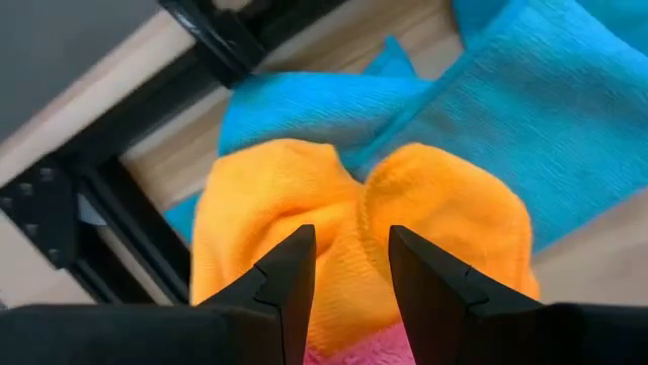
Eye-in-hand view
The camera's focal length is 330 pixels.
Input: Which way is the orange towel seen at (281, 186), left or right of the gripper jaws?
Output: left
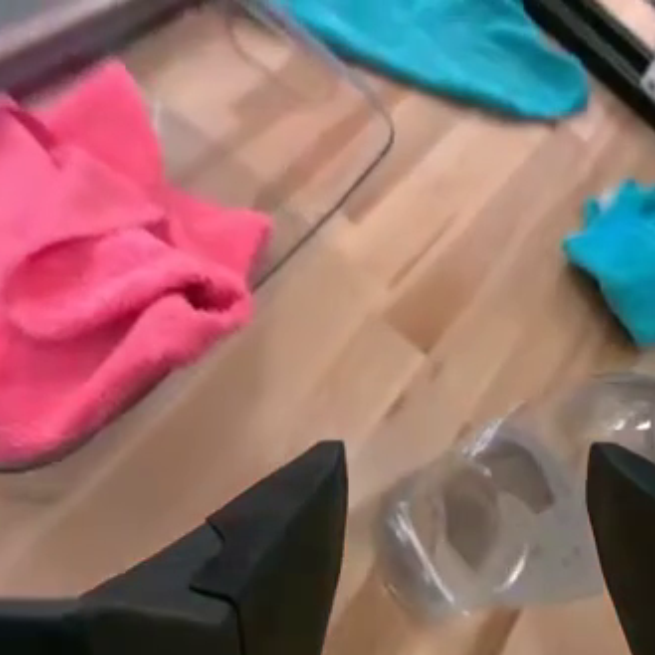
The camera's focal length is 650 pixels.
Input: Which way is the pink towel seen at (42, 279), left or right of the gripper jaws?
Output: left
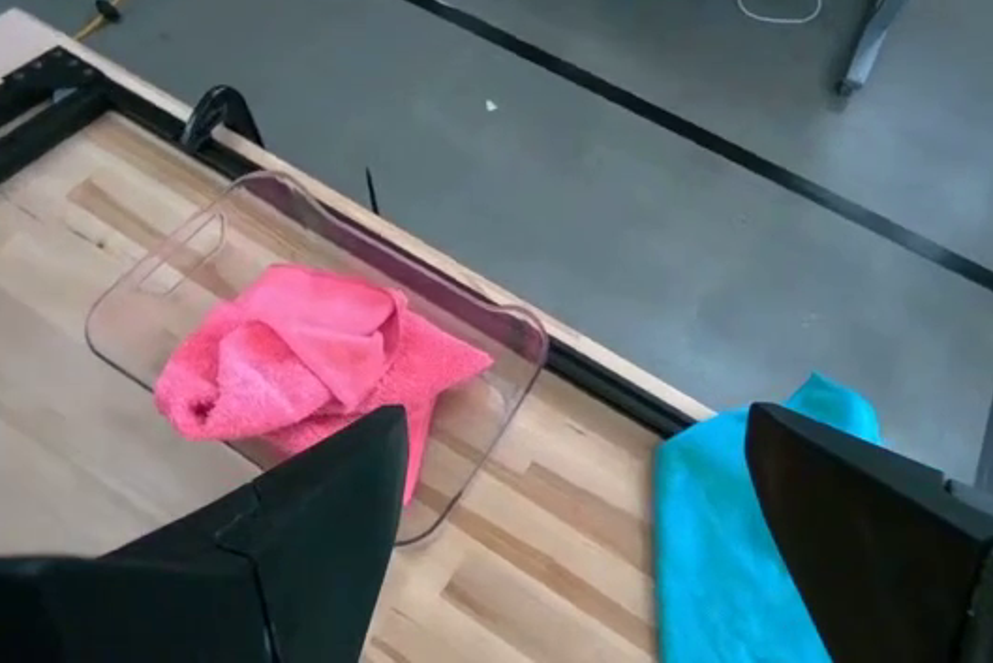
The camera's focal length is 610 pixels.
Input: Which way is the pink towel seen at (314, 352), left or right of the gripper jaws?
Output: left
